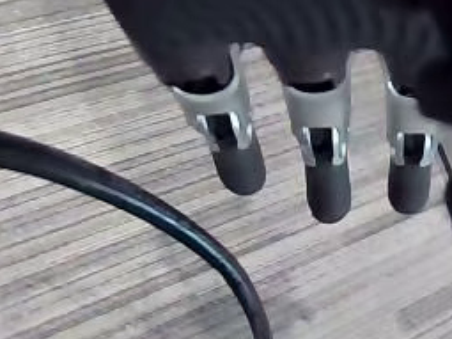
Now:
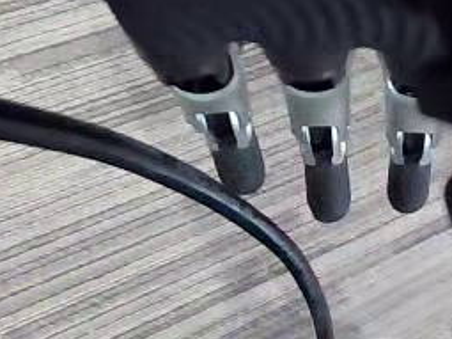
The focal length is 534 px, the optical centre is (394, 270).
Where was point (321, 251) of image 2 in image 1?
[272, 239]
